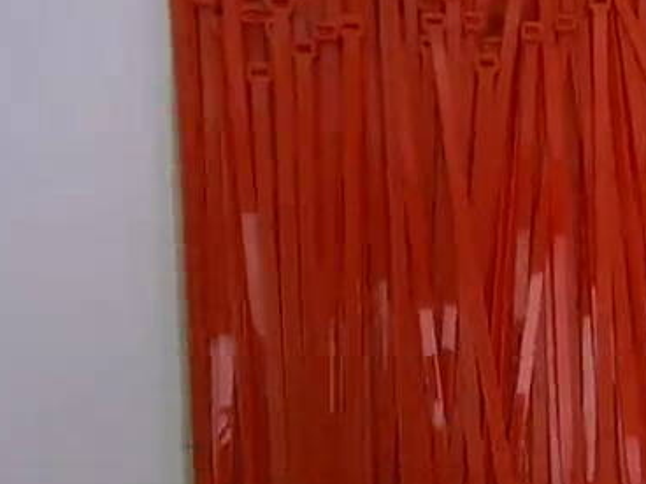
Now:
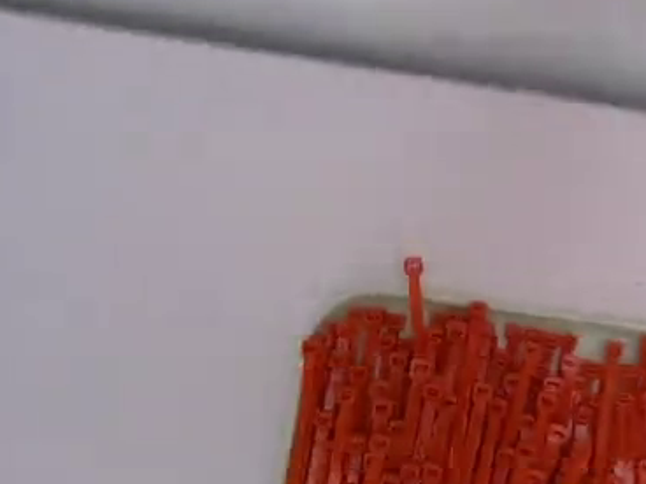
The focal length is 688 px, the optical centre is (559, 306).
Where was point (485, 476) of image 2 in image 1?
[416, 28]
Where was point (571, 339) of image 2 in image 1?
out of view
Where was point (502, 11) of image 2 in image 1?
out of view
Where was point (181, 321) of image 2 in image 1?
out of view
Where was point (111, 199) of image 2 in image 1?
out of view
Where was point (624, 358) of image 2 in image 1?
out of view
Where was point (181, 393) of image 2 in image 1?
out of view
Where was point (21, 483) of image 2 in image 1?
out of view
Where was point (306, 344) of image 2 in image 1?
out of view
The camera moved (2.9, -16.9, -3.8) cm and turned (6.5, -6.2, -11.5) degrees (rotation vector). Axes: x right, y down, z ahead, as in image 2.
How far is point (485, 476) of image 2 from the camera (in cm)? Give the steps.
Match in image 1: (416, 28)
Lens distortion: small
Without the rotation = (416, 28) rotated by (-6.5, 6.2, 11.5) degrees = (543, 103)
Disparity in y = 103 − 476 = -373 px
Pixels from centre = 103 − 306 = -203 px
Depth = (focal length × move down − pixels from centre × move ahead) ÷ disparity = (688 × (-16.9) − (-203) × (-3.8)) ÷ (-373) = (-11627.2 − 771.4) ÷ (-373) = -12398.6 ÷ (-373) = 33.2 cm
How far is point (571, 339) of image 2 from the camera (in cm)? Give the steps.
Match in image 1: out of view, so can't triangulate
Depth by eye ≈ 35.9 cm
